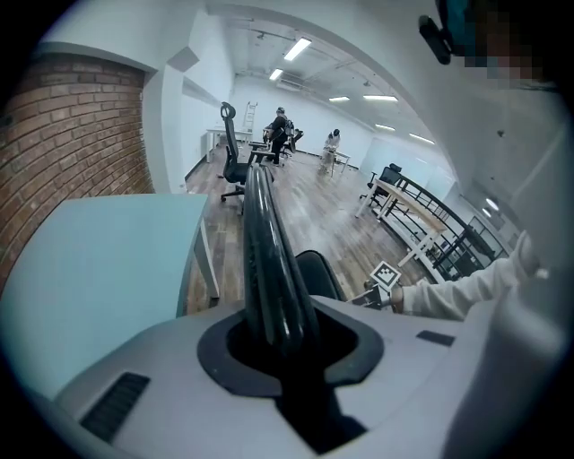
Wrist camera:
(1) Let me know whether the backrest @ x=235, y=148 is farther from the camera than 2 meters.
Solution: No.
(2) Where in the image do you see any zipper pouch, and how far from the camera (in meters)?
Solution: I'd need a view that shows the zipper pouch, and this one doesn't.
